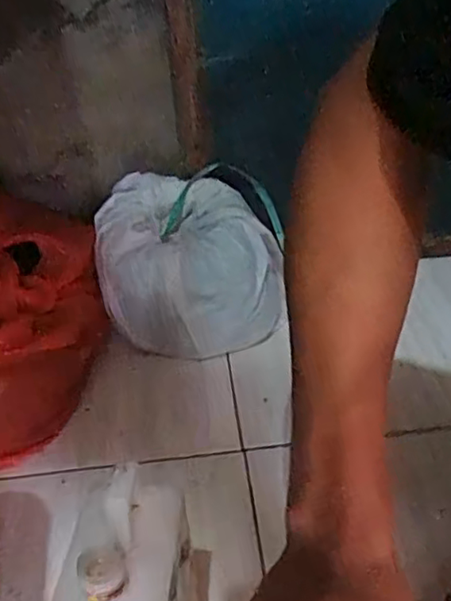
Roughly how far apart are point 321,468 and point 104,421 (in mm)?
426

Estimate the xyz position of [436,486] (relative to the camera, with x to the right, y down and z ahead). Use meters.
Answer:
(0.201, 0.177, 0.585)

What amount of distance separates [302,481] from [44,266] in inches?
18.33

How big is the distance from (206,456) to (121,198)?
326 mm

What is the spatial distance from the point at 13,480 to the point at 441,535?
16.38 inches

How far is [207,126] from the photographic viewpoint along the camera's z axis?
82.9cm

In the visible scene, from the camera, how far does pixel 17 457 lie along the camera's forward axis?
2.071ft

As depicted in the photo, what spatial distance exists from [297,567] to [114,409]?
17.37 inches

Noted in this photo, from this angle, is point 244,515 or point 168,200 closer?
point 244,515

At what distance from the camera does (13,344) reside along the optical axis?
0.572 m

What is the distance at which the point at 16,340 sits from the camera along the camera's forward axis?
0.573 meters

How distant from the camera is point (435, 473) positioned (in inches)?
23.42

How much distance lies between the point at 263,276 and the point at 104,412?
0.233 meters

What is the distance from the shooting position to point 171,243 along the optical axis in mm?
684

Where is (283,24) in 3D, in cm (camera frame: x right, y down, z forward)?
(7.4, -34.8, 80.3)

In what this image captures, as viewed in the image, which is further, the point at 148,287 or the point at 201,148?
the point at 201,148

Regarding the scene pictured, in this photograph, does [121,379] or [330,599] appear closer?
[330,599]

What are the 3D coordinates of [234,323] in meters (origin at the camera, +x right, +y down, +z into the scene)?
(0.010, 0.026, 0.707)

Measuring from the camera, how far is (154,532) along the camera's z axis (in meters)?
0.350

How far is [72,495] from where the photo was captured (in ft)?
2.022

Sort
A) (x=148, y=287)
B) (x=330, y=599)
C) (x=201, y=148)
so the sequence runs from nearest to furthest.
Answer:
(x=330, y=599)
(x=148, y=287)
(x=201, y=148)

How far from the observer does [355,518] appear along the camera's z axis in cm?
27.2

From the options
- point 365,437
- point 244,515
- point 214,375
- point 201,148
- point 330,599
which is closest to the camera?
point 330,599
